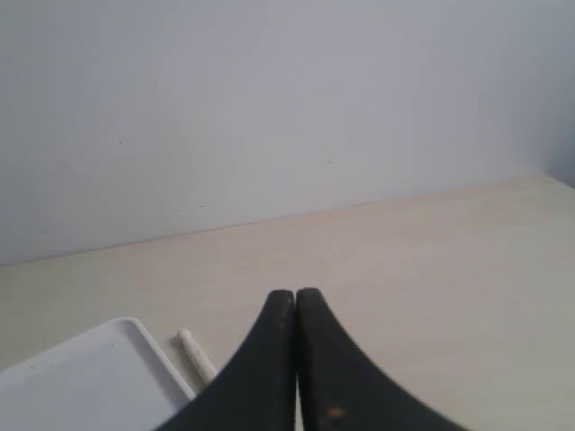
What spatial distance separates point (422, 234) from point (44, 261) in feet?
1.840

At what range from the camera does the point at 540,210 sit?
617 mm

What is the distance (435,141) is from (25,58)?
0.565 meters

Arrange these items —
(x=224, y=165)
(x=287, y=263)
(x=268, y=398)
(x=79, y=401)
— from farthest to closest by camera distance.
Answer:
1. (x=224, y=165)
2. (x=287, y=263)
3. (x=79, y=401)
4. (x=268, y=398)

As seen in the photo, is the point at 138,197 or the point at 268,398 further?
the point at 138,197

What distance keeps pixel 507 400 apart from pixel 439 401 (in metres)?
0.051

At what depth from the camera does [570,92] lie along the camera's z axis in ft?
2.107

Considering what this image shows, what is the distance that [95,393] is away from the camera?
0.420 metres

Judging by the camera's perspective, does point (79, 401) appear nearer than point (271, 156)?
Yes

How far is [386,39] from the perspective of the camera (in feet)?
1.918

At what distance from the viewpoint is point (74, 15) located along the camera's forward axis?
54.2 cm

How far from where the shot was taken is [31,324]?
0.542 metres

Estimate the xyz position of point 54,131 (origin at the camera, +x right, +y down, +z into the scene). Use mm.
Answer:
(-318, -116, 612)

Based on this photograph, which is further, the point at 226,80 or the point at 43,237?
the point at 43,237

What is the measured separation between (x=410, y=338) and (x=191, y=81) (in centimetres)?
41.6

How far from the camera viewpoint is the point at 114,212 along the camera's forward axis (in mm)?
684

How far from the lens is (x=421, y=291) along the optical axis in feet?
1.603

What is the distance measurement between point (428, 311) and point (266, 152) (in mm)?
320

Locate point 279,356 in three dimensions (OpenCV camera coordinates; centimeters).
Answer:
(-0.2, 2.6, 8.5)

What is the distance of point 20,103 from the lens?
59.1 cm

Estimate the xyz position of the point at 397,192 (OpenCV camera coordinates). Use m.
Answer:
(0.172, -0.036, 0.701)

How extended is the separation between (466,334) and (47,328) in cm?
45.7

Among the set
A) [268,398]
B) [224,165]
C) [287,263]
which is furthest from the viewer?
[224,165]
